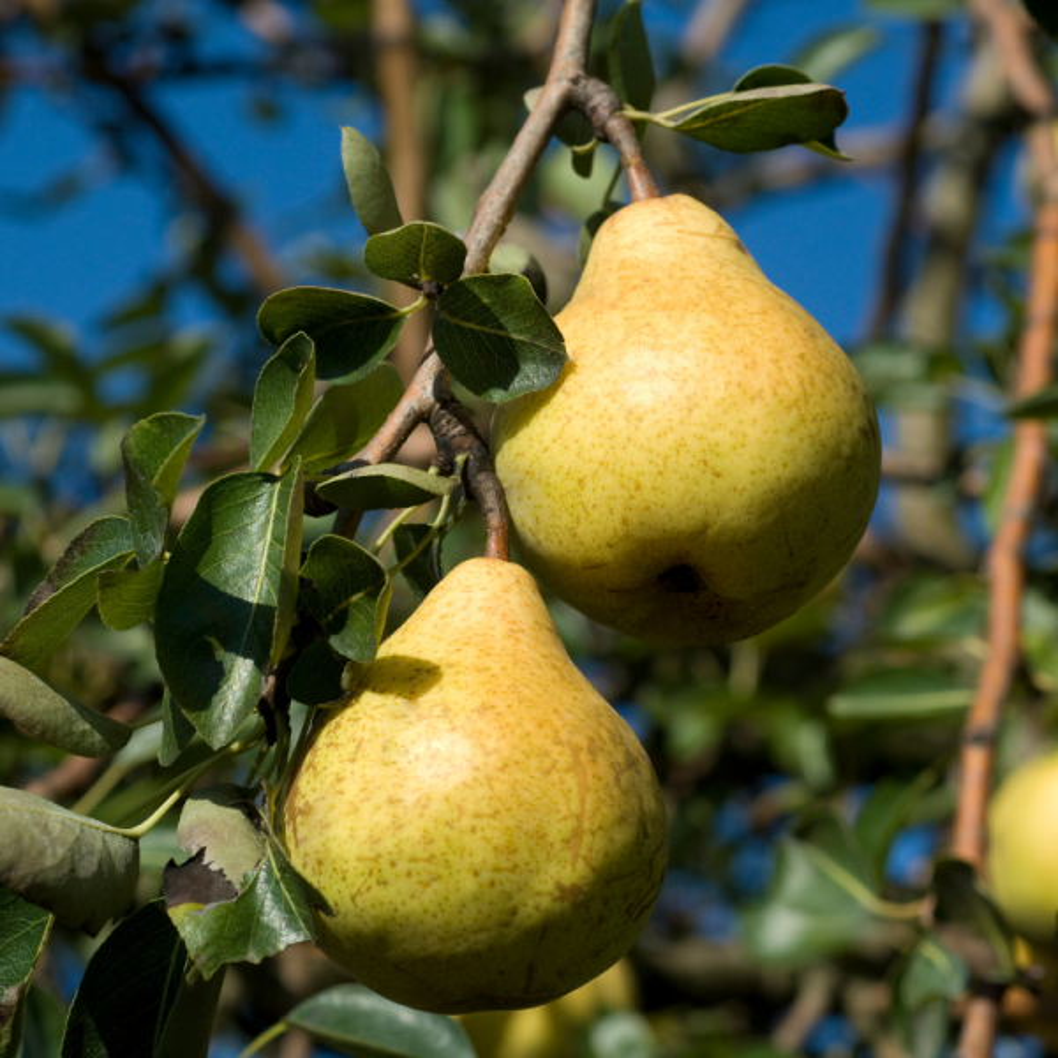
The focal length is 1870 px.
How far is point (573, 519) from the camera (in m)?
0.408
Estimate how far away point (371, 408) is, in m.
0.428
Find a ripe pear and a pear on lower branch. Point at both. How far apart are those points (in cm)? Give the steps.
Ripe pear: at (686, 441), depth ~ 39.5 cm
Pear on lower branch: at (478, 810), depth ~ 36.0 cm
Offset across the image ~ 8.4 cm
Depth offset = 39.5 - 36.0 = 3.5 cm
Total distance = sqrt(offset across the image**2 + depth offset**2) = sqrt(8.4**2 + 3.5**2) = 9.1 cm
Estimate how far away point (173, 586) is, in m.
0.374
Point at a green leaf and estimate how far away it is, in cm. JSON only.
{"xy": [230, 598], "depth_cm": 37.3}
